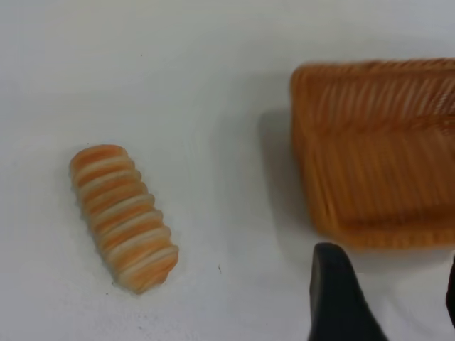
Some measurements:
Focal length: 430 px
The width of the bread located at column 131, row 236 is 6.1 cm.
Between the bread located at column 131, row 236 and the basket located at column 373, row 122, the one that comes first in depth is the bread.
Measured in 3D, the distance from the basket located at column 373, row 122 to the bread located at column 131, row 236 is 31.6 cm.
